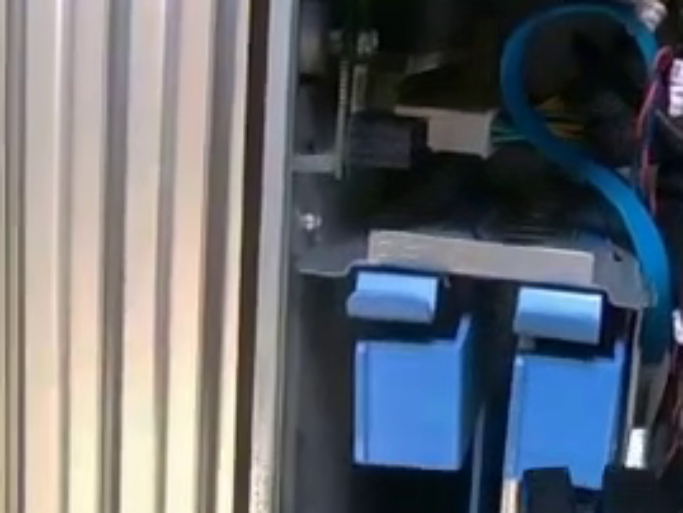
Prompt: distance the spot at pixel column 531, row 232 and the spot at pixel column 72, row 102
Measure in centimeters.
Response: Best guess: 22.8 centimeters.

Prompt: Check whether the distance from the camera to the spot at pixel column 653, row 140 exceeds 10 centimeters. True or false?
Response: True.

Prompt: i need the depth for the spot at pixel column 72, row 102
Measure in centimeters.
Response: Looks like 37.8 centimeters.

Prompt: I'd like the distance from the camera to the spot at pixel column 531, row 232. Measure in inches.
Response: Somewhere near 7.9 inches.

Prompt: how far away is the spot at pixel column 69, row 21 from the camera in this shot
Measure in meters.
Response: The spot at pixel column 69, row 21 sits about 0.372 meters away.

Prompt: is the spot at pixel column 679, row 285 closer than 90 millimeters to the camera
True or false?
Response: False.

